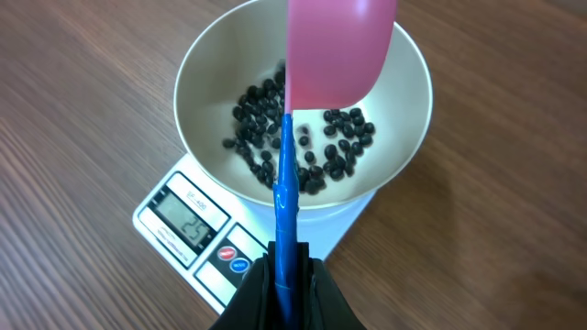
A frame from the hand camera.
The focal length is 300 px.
**Farther one, the point at 234,127 or the point at 27,57?**
The point at 27,57.

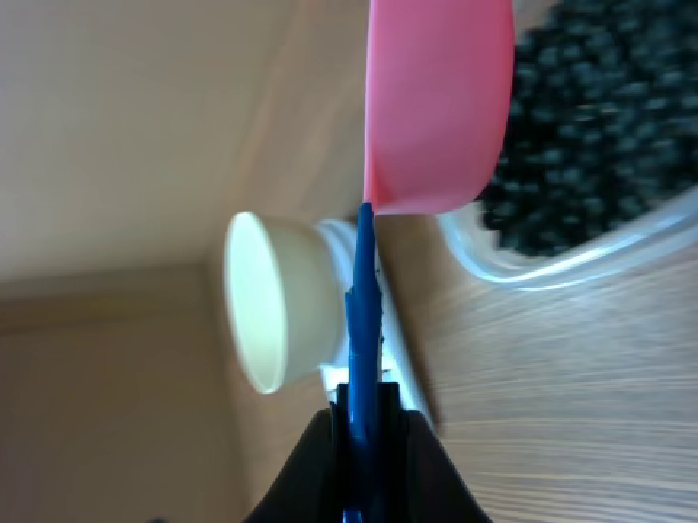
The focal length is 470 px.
**Farther one, the point at 220,201 or the point at 434,28?**
The point at 220,201.

